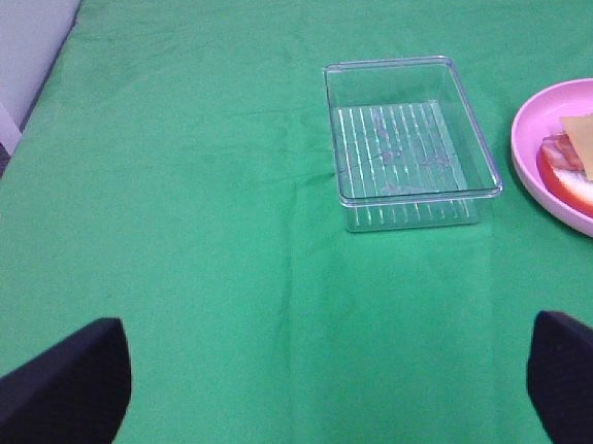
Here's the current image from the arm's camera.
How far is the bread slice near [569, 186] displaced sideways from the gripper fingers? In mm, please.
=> right 215
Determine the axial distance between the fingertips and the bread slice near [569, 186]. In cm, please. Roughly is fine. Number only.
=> 32
